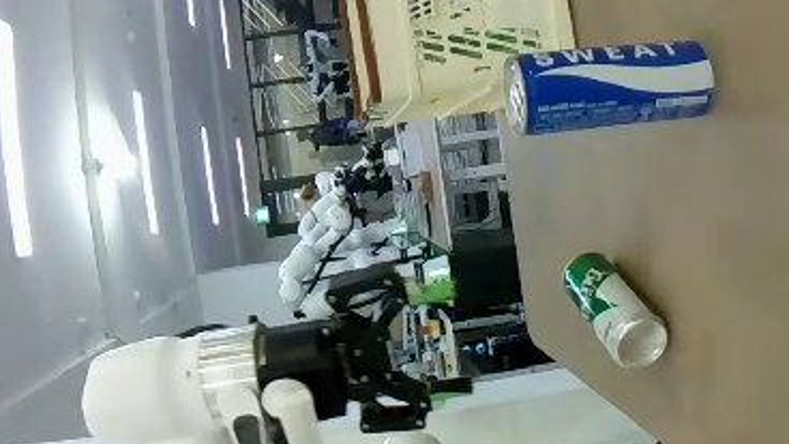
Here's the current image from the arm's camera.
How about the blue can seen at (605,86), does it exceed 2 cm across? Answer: Yes.
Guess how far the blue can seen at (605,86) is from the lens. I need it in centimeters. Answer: Roughly 45.8 cm.
